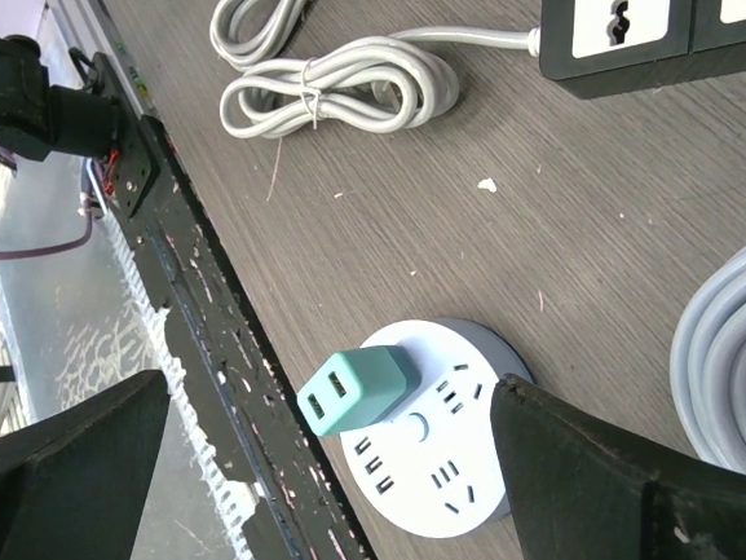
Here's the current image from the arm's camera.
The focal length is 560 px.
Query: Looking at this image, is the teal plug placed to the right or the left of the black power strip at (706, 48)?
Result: Left
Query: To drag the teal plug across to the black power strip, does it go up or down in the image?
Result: Up
